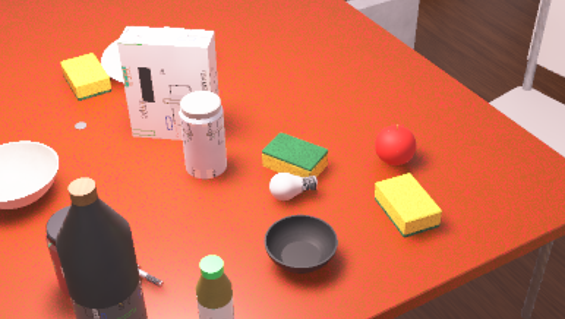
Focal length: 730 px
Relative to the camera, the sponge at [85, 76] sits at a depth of five feet.
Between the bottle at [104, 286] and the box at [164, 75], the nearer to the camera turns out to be the bottle.
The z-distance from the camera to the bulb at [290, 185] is four feet.
